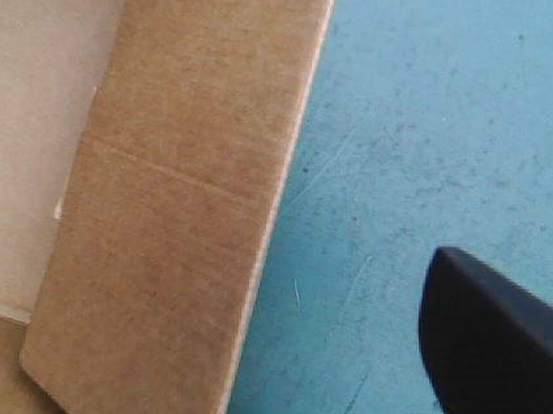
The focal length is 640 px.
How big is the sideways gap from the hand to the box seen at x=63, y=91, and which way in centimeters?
Left: 6.0cm.
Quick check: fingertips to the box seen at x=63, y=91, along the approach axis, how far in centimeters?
18.5cm.
